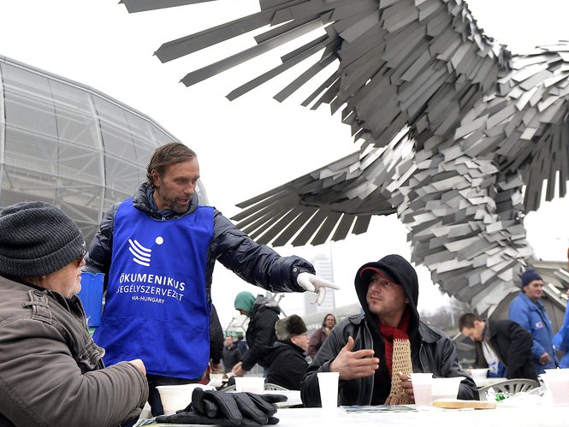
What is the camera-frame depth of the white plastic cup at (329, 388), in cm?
183.1
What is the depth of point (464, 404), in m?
1.819
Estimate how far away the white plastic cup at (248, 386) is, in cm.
203.7
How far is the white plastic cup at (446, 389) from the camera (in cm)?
200.8
